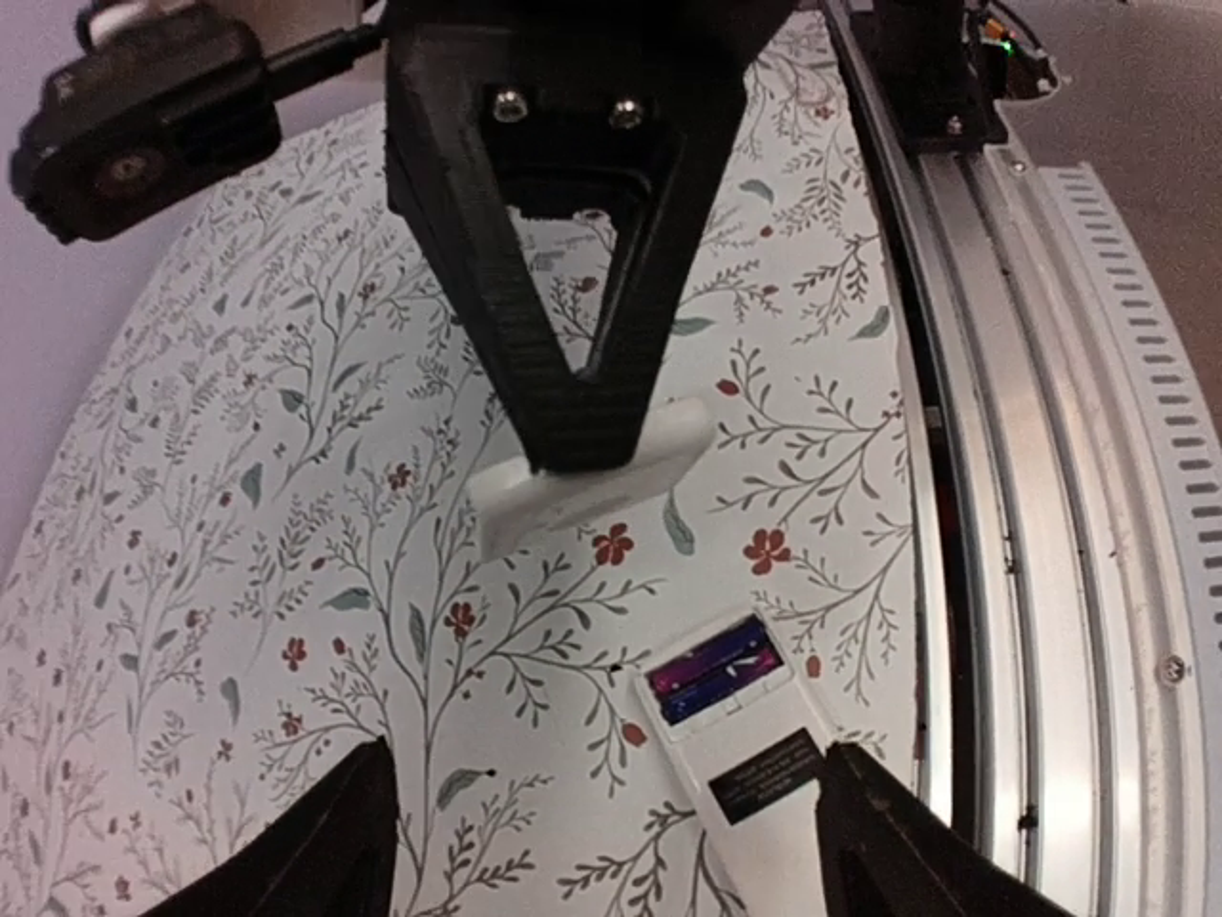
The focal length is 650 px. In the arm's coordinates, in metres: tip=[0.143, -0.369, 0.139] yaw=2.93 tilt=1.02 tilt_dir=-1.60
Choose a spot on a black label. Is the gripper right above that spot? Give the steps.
Black label: pixel (787, 765)
Going straight down, the gripper lands at: (712, 790)
Error right in the image ≈ 0.024 m
Error up in the image ≈ 0.007 m
Image right, in the arm's axes = (cos(yaw), sin(yaw)) = (cos(2.93), sin(2.93)) = (-0.978, 0.210)
Image up, in the arm's axes = (-sin(yaw), cos(yaw)) = (-0.210, -0.978)
Move = error right · image right + error up · image up = 0.024 · (-0.978, 0.210) + 0.007 · (-0.210, -0.978) = (-0.025, -0.002) m
Target = tip + move = (0.143, -0.369) + (-0.025, -0.002) = (0.118, -0.371) m
Distance to move = √((-0.025)² + (-0.002)²) = 0.025 m
Lined up (within 0.02 m)? 0.025 ≥ 0.02, so no
